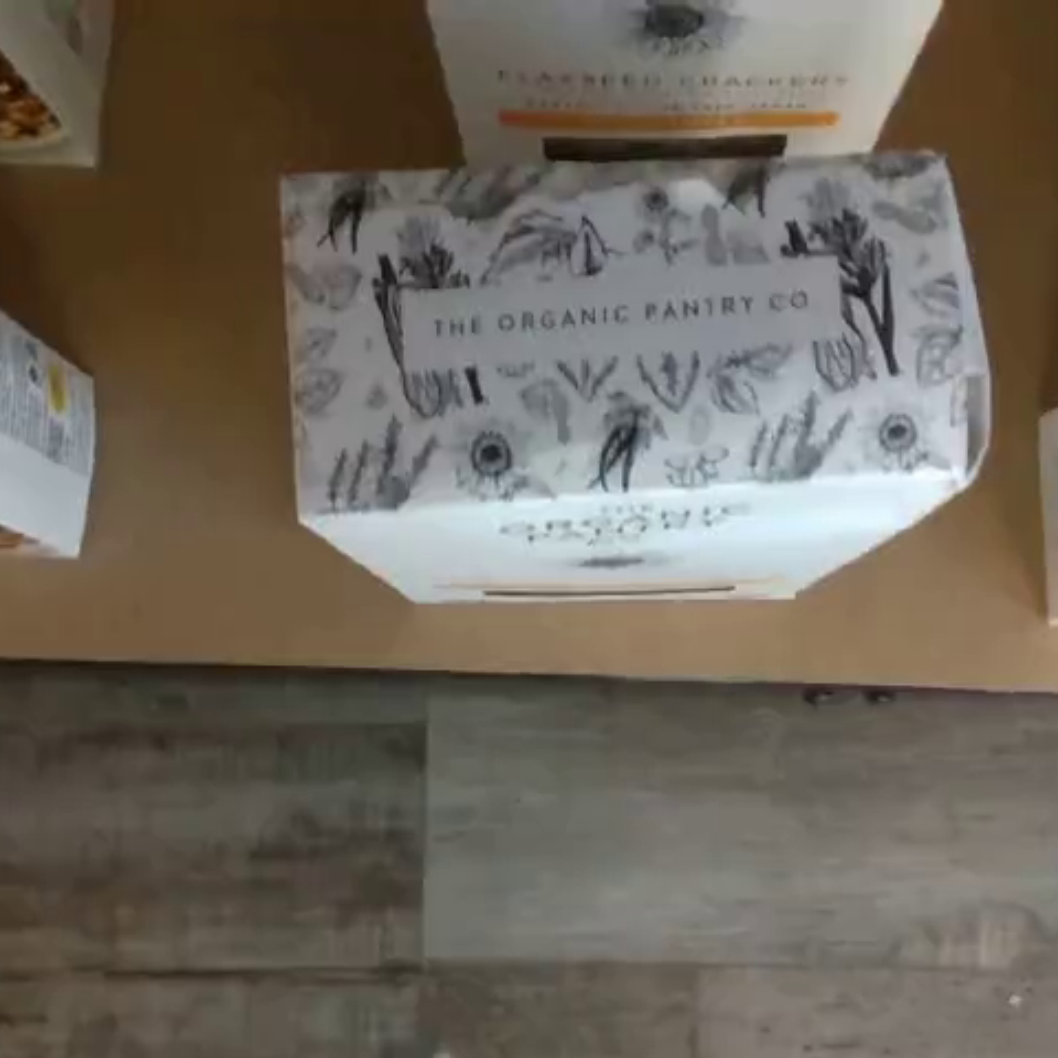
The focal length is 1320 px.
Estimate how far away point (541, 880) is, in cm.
47.5
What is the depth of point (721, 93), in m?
0.35
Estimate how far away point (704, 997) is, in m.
0.47
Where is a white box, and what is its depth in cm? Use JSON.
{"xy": [675, 380], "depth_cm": 23.2}
